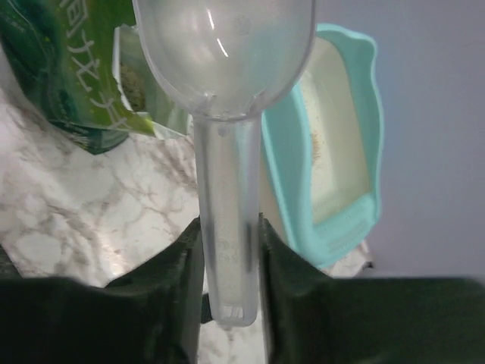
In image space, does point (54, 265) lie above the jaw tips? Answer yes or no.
No
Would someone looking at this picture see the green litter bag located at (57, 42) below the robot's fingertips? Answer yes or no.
No
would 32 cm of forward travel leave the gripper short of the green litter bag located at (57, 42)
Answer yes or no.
No
